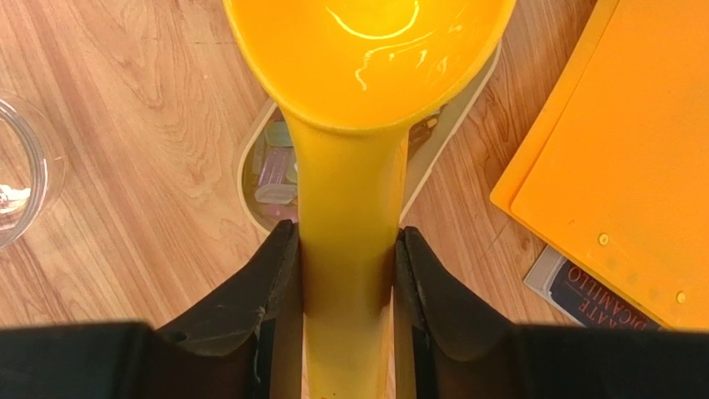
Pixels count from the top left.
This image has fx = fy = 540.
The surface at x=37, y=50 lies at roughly 29 centimetres from the camera.
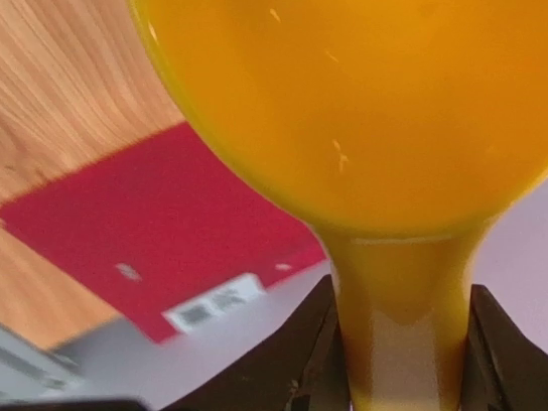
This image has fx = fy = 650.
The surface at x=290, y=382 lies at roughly 9 centimetres from the camera.
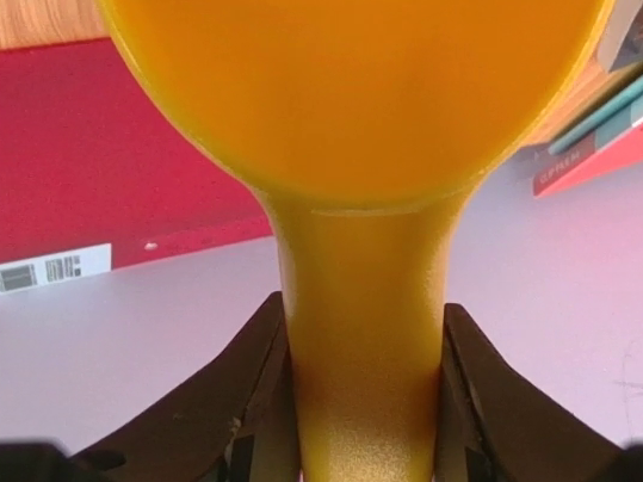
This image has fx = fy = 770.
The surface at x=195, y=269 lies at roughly 53 centimetres from the camera.
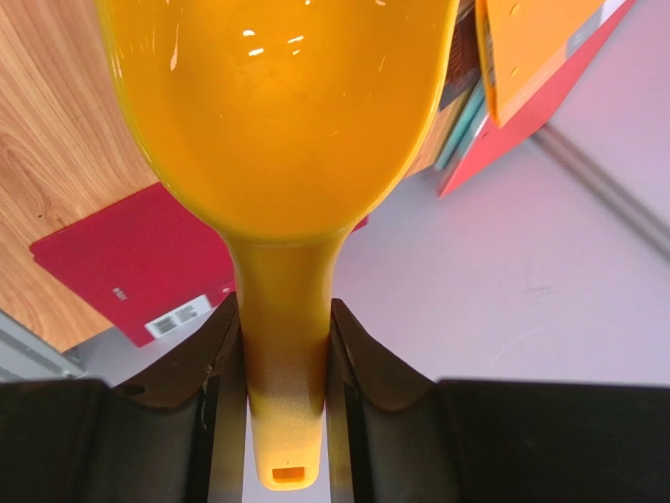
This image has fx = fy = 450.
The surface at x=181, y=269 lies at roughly 43 centimetres from the camera.
